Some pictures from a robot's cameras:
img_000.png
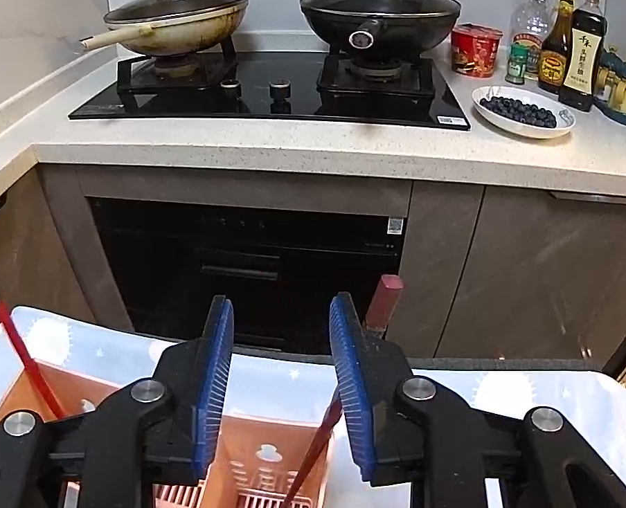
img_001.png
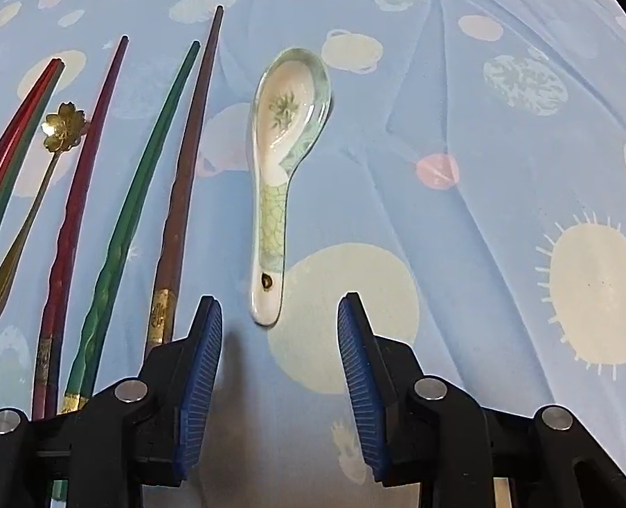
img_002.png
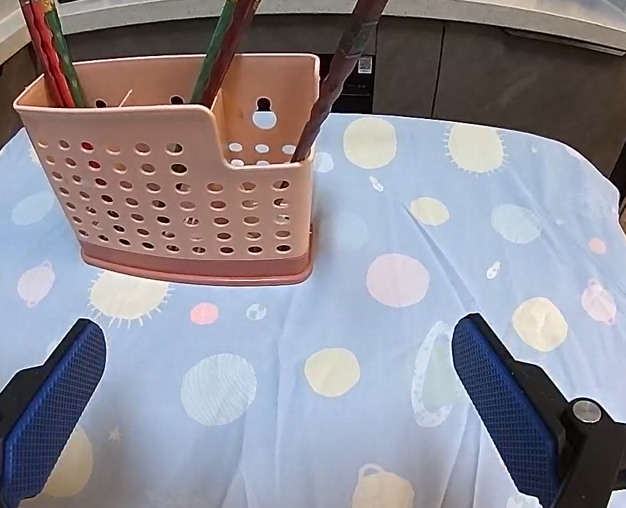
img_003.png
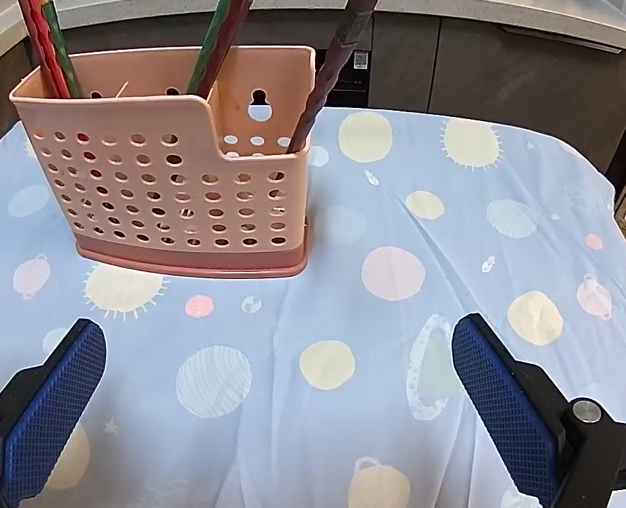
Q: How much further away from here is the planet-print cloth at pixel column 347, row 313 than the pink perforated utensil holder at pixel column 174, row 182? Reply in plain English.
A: The depth offset of the planet-print cloth at pixel column 347, row 313 relative to the pink perforated utensil holder at pixel column 174, row 182 is 0.047 m.
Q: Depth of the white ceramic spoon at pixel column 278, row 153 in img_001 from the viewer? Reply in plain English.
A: The distance between the camera and the white ceramic spoon at pixel column 278, row 153 in img_001 comes out to 0.175 m.
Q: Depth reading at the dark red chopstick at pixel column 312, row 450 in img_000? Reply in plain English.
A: In camera coordinates, the dark red chopstick at pixel column 312, row 450 in img_000 has a depth of 0.212 m.
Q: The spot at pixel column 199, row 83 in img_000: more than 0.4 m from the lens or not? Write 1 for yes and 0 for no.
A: 1
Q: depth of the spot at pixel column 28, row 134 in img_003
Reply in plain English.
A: In camera coordinates, the spot at pixel column 28, row 134 in img_003 has a depth of 0.221 m.
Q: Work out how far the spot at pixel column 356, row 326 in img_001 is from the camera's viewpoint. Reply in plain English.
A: The spot at pixel column 356, row 326 in img_001 has a depth from the camera of 0.107 m.
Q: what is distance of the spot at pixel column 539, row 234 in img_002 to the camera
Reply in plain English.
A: The camera sees the spot at pixel column 539, row 234 in img_002 at a depth of 0.338 m.
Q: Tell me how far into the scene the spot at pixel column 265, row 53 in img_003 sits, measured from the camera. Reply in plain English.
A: From the lens, the spot at pixel column 265, row 53 in img_003 is about 0.237 m away.
